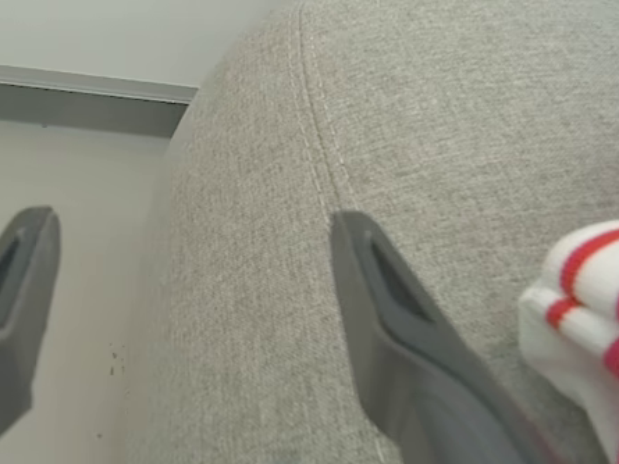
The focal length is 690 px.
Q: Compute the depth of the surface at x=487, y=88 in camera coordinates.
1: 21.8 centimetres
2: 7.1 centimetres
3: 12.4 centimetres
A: 1
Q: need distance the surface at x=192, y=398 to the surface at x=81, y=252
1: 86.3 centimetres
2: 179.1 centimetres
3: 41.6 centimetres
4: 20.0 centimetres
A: 3
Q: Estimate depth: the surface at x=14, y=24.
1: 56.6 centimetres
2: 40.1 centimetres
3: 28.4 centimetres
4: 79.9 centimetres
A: 1
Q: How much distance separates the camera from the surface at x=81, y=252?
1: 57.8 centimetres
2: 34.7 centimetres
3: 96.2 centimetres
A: 1
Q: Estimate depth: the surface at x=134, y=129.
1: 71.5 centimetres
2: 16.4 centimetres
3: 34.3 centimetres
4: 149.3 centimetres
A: 1
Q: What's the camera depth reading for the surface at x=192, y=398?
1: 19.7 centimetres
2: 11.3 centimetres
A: 1
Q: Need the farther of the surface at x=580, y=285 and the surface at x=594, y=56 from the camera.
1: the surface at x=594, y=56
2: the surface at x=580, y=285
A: 1
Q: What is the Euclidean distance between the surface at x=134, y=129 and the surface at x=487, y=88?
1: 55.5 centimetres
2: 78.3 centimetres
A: 1
